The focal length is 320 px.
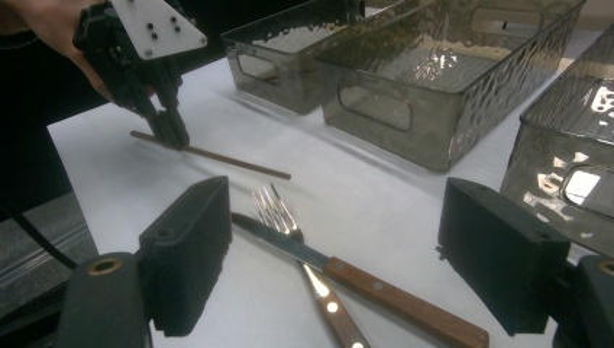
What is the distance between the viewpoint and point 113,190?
1.055 feet

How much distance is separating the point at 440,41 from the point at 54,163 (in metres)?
1.44

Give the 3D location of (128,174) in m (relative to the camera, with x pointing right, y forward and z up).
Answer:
(-0.194, 0.340, -0.001)

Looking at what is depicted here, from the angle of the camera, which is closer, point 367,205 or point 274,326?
point 274,326

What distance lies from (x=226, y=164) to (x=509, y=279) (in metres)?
0.29

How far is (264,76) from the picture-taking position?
1.285ft

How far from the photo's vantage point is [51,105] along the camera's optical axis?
1.13m

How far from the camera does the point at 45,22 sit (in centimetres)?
26.7

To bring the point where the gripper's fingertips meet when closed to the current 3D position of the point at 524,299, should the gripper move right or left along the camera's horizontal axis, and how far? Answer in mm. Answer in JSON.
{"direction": "right", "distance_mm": 41}

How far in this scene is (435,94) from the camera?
22.9 cm

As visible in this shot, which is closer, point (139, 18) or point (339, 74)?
point (139, 18)

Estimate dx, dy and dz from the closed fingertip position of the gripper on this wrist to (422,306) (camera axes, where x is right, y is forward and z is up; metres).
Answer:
(0.057, 0.066, -0.069)

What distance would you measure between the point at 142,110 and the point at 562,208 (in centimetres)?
34.0

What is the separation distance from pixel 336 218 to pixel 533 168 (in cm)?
13.6

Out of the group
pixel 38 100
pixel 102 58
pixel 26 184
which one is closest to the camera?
pixel 102 58

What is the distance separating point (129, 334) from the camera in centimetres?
4.6

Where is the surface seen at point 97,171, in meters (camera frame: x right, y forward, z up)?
(-0.236, 0.353, 0.002)

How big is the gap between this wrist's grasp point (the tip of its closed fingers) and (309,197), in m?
0.16

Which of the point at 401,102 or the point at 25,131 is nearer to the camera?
the point at 401,102

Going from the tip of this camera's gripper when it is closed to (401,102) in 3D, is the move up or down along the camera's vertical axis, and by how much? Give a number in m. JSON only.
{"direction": "up", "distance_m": 0.065}

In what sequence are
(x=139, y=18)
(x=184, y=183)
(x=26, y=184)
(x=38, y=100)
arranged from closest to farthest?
1. (x=139, y=18)
2. (x=184, y=183)
3. (x=38, y=100)
4. (x=26, y=184)

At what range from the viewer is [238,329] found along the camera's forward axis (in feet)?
0.64

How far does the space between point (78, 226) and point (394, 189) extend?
1462mm

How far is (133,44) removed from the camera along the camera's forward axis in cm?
24.1

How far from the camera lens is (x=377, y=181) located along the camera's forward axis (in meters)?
0.28

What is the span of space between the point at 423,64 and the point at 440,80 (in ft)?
0.17

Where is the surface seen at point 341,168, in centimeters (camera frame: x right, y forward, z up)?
(3.2, 29.6, 0.5)
